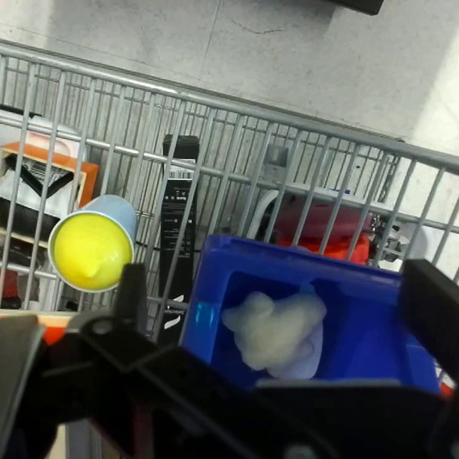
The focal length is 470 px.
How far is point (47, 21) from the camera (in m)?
0.957
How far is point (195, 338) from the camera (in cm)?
25.7
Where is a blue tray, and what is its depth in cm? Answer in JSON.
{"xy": [371, 349], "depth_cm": 29.9}
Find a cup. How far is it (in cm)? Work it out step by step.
Location: (90, 246)
Endpoints: (48, 243), (133, 243)
Size in the image = 133 - 48 = 85 px
True size ≈ 4.8 cm
Depth = focal length × true size / size in the image = 470 × 4.8 / 85 = 26.5 cm
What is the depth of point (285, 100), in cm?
100.6
